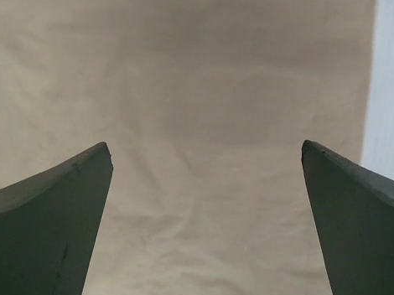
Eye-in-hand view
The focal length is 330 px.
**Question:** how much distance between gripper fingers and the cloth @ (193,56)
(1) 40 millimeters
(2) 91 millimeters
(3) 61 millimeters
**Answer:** 2

